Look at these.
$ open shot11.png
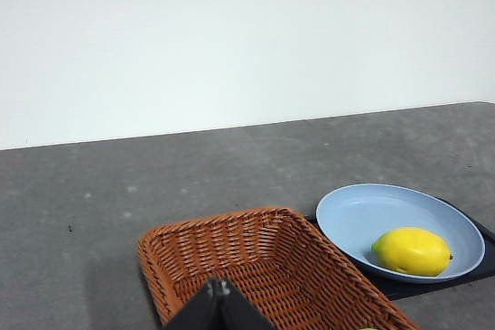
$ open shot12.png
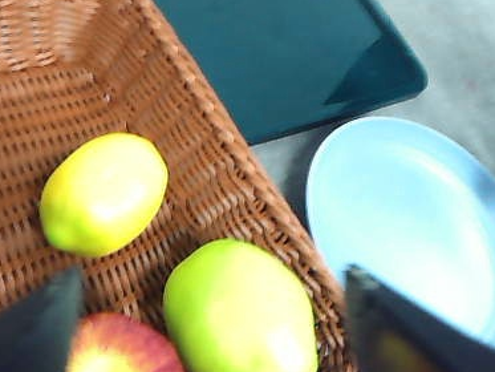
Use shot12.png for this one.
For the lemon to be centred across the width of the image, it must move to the right.
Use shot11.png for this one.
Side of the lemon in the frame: right.
